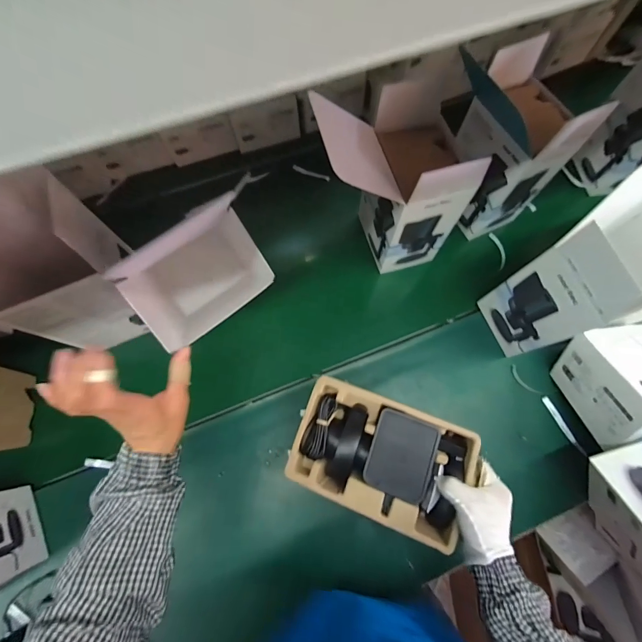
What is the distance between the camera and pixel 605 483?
18.41 inches

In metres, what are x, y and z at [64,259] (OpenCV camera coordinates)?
(-0.485, -0.119, 0.618)

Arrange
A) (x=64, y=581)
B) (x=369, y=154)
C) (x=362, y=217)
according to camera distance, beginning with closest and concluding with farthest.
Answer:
(x=64, y=581)
(x=369, y=154)
(x=362, y=217)

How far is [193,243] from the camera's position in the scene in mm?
611

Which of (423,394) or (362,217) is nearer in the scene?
(423,394)

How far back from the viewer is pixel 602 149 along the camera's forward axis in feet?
2.251

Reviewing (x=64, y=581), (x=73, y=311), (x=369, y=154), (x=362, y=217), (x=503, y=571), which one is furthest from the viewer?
(x=362, y=217)

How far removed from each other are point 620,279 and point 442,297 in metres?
0.459

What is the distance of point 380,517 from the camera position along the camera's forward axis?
1.439 ft

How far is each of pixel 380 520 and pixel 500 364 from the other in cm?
36.6

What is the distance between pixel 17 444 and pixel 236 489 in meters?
0.384

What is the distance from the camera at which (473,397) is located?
61.9 centimetres

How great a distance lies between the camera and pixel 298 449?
471 mm

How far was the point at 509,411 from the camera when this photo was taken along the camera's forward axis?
0.605m

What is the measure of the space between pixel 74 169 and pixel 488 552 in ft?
3.079

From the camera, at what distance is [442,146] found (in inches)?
20.70

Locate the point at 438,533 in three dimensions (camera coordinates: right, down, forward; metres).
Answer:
(0.151, 0.271, 0.446)

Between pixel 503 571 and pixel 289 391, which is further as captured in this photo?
pixel 289 391

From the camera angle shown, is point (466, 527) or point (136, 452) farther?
point (466, 527)

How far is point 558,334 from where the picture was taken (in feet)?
1.581

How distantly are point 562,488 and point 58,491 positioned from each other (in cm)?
87.1

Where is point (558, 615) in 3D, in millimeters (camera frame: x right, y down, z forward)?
(472, 582, 697)

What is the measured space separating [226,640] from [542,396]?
25.11 inches
